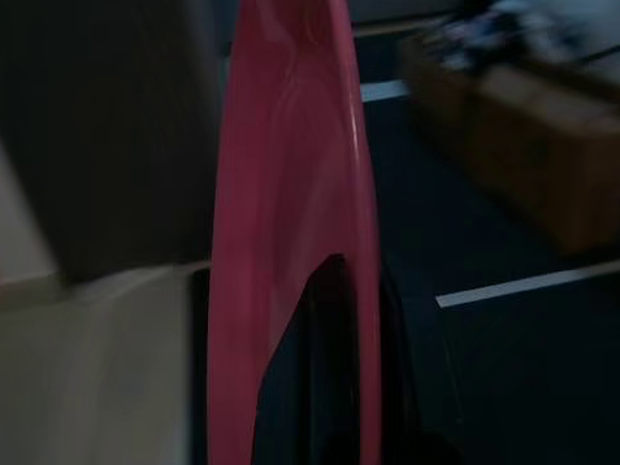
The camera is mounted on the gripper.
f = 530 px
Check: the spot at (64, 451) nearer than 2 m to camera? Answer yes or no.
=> Yes
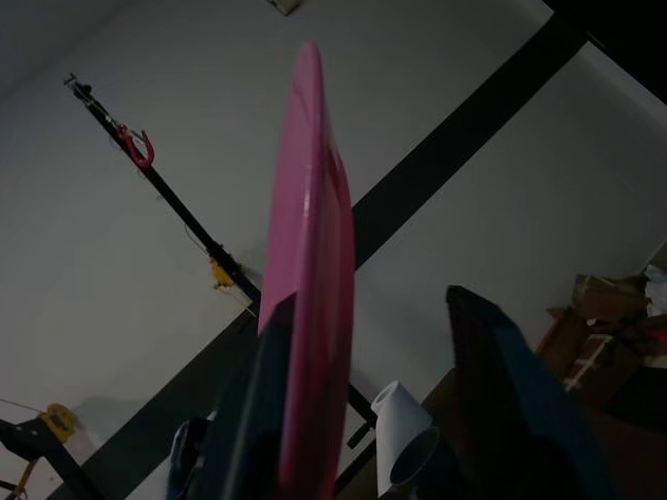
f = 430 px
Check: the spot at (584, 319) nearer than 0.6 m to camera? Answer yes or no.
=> No
